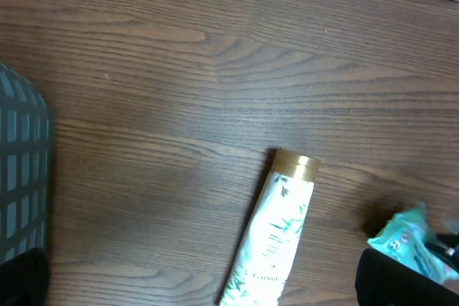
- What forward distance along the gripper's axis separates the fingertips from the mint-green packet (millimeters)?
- 163mm or so.
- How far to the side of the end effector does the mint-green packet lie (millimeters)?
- 209mm right or so.
